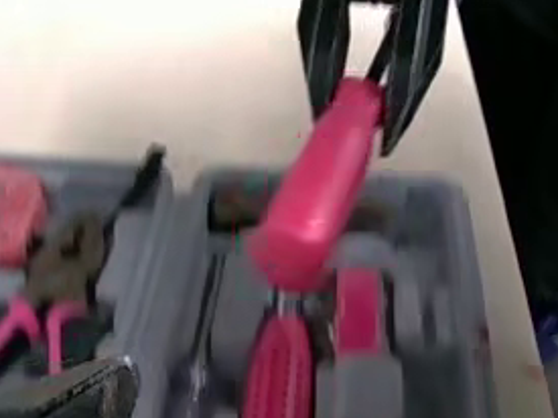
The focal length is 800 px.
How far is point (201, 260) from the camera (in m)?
0.31
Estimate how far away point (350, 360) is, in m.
0.27
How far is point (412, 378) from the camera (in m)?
0.27
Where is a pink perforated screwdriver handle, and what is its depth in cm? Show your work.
Location: (307, 214)
Endpoints: (288, 168), (354, 199)
Size in pixels = √((354 − 288)² + (199 − 168)²) = 73 px
Real size ≈ 1.9 cm
Distance = focal length × real size ÷ size in pixels = 800 × 1.9 ÷ 73 = 20.8 cm
